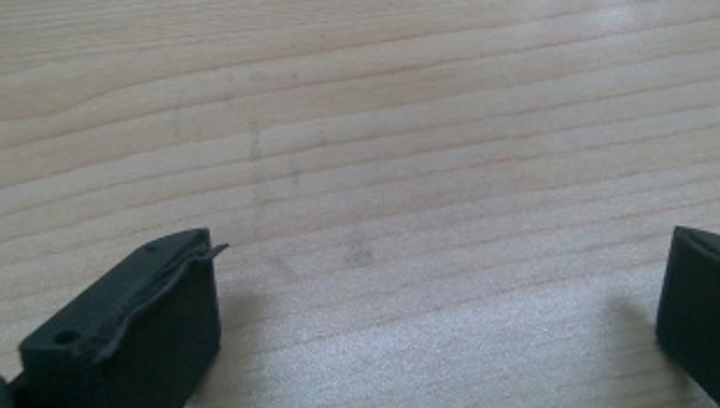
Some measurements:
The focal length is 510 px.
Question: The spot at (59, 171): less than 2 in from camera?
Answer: no

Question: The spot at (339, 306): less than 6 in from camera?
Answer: yes

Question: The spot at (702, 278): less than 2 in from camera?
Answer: no

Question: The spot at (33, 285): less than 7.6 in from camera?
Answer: yes

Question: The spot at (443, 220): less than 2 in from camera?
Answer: no

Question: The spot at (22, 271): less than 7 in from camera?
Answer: yes

